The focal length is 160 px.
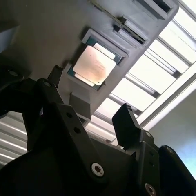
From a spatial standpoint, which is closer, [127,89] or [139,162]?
[139,162]

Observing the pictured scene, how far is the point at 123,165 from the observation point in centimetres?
8.3

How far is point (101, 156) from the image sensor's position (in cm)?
8.0

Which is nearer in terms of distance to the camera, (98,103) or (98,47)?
(98,47)

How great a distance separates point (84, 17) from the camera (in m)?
0.18

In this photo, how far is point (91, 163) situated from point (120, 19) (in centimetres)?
16.7

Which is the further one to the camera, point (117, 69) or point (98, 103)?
point (98, 103)

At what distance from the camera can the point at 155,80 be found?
0.779 feet

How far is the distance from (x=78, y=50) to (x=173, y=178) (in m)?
0.16

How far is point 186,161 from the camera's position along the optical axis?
1.74 meters

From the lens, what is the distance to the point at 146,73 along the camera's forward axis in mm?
231

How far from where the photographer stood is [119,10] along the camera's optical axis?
178mm

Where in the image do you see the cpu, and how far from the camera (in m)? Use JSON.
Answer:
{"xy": [94, 66], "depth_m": 0.194}

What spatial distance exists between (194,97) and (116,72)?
4.296 ft

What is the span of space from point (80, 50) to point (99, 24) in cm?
3.7

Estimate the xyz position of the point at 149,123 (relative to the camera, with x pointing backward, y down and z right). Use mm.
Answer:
(-276, 42, 85)

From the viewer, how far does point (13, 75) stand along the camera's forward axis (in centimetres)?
9.4

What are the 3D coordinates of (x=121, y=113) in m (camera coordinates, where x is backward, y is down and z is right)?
(-0.148, 0.014, 0.021)
